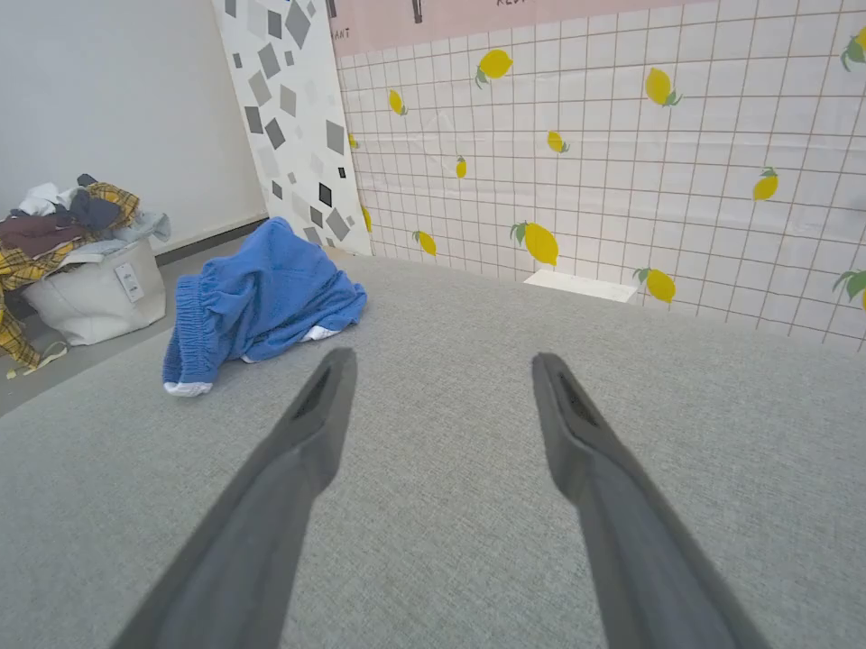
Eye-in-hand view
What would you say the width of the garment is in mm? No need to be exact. 88 mm
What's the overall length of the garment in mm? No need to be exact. 137 mm
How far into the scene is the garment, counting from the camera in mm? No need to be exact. 345 mm
